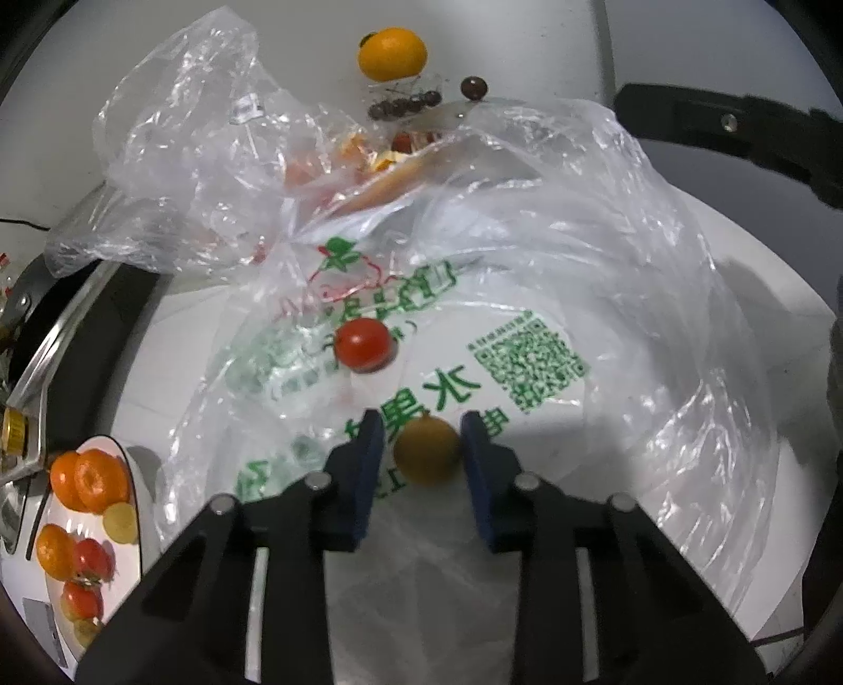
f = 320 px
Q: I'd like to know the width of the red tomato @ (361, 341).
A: ~0.028 metres
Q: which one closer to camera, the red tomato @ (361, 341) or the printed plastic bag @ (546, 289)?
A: the red tomato
